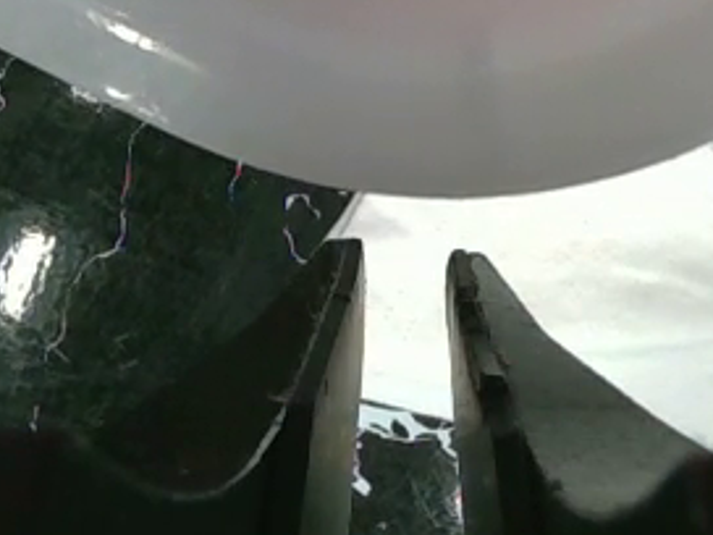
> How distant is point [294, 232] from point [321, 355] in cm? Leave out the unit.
13.5
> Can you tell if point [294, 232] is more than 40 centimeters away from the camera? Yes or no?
no
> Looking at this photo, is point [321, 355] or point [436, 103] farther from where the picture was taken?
point [321, 355]
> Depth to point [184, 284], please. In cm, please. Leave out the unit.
25.5
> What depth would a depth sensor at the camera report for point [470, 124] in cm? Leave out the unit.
7.2
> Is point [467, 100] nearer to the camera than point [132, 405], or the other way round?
point [467, 100]
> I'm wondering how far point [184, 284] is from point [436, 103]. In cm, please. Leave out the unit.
19.0
